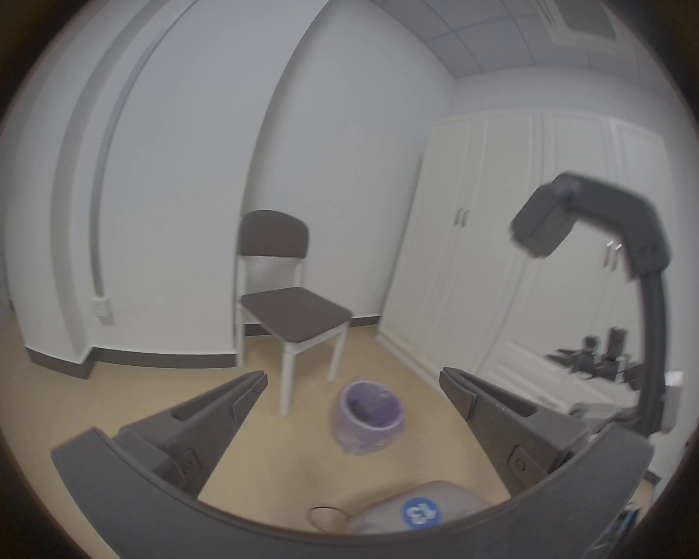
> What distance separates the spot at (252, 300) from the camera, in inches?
28.0
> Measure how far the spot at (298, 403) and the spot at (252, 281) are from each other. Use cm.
71.2
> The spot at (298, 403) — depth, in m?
0.760
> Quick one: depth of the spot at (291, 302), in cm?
79.3
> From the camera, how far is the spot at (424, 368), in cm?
111.3
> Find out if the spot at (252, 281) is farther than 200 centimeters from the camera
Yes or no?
No.
